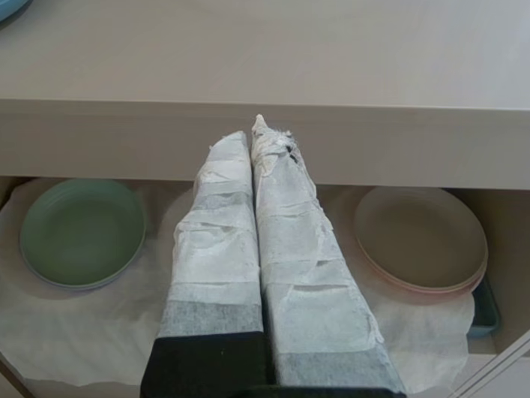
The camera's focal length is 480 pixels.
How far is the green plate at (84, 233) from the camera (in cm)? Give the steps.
Physical span ≈ 19.5 cm
Edge pixels: (19, 233), (145, 233)
Span in pixels = 145 − 19 = 126 px
Distance from the camera = focal length × physical span ÷ span in pixels = 480 × 19.5 ÷ 126 = 74.3 cm
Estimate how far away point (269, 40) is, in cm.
37.8
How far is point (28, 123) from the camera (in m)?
0.35
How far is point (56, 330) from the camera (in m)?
0.70
